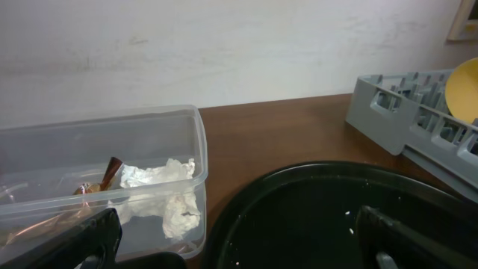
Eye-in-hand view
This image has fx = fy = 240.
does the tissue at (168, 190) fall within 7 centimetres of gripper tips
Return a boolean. false
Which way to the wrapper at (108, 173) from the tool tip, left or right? left
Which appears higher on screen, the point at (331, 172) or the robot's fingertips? the point at (331, 172)
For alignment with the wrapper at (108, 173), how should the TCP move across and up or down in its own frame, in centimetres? left 18.0, down 12.1
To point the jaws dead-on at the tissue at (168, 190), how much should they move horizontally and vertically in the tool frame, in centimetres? left 6.4, down 6.8
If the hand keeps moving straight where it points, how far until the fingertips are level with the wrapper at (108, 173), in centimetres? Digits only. 20.3
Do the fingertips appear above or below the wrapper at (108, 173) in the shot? below
